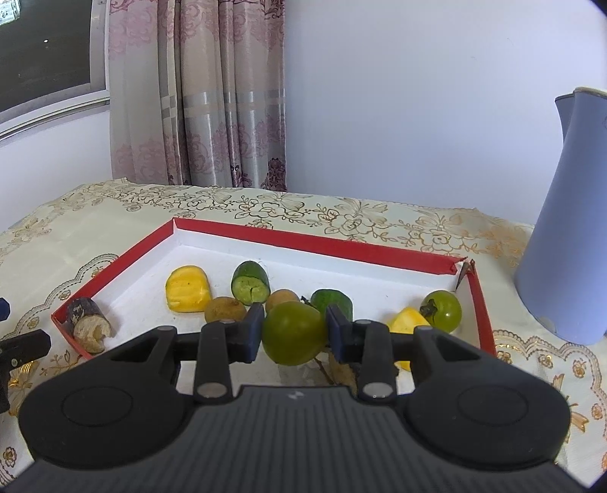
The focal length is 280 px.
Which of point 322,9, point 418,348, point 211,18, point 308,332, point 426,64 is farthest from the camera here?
point 322,9

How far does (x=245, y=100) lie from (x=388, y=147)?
519 mm

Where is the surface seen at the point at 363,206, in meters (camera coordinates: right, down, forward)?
(0.101, -0.050, 0.411)

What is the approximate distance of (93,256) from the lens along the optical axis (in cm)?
29.8

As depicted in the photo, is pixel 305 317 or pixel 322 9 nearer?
pixel 305 317

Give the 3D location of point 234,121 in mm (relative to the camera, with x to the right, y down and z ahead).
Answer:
(-202, -394, 870)

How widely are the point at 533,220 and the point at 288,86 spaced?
1.037m

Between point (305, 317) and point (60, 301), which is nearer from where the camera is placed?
point (305, 317)

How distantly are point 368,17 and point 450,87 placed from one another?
14.47 inches

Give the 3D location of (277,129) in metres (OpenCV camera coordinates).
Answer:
(-0.074, -0.455, 1.099)

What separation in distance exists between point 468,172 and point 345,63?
0.562m

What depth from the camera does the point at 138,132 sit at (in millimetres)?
672

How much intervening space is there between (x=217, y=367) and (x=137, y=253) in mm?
237

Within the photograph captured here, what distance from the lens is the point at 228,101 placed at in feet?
2.711

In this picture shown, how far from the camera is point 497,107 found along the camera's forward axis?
58.6cm

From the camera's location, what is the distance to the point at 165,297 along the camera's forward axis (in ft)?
0.769

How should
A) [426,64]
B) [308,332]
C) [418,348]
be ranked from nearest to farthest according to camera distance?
[418,348] → [308,332] → [426,64]

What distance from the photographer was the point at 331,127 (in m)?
1.008

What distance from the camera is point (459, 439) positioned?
36mm

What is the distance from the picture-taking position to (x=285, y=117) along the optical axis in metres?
1.115

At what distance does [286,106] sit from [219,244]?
972mm

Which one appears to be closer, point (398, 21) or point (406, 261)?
point (406, 261)

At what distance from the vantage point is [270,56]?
0.921 meters
